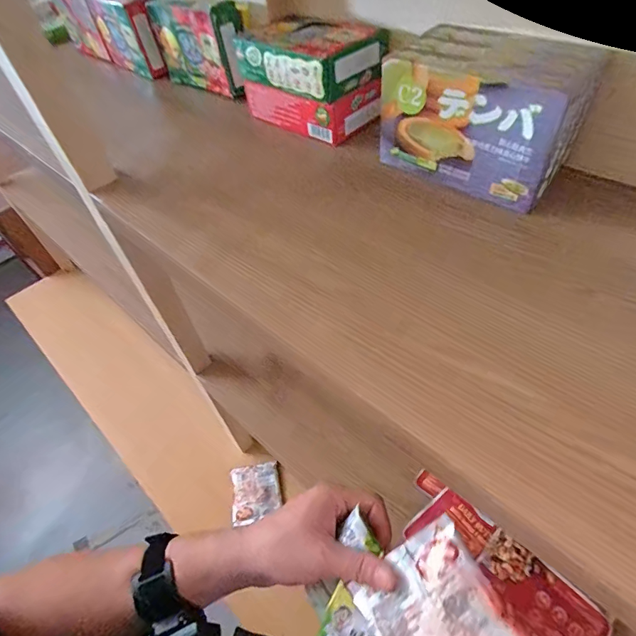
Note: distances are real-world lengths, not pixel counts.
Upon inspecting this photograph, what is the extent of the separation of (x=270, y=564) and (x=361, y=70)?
46.1cm

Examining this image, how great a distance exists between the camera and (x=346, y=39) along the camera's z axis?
0.378 meters

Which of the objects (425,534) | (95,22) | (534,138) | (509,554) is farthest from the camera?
(95,22)

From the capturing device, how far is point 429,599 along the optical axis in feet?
0.971

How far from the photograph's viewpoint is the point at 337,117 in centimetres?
39.7

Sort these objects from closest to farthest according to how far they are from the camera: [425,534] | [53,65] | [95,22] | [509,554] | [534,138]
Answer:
[534,138]
[425,534]
[53,65]
[509,554]
[95,22]

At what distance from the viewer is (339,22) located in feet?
1.351

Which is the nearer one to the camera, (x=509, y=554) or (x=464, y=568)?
(x=464, y=568)

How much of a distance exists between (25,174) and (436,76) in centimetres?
122.0

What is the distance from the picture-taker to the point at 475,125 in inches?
12.01

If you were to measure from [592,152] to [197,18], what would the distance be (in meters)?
0.444

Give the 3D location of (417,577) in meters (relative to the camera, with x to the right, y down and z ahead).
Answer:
(0.077, 0.201, 0.309)

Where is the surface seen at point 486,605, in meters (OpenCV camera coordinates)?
(0.121, 0.206, 0.286)

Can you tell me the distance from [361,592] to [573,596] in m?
0.256

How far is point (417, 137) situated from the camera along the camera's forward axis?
1.123 ft

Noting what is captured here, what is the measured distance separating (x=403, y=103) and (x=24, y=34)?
1.059 ft

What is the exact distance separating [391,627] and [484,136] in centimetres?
38.4

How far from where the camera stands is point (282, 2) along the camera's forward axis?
1.407 ft

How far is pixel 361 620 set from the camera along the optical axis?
1.067 ft

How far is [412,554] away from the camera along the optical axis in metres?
0.319

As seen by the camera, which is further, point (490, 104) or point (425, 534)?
point (425, 534)

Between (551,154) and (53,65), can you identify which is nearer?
(551,154)

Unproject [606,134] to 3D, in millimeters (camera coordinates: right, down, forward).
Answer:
(225, -143, 310)
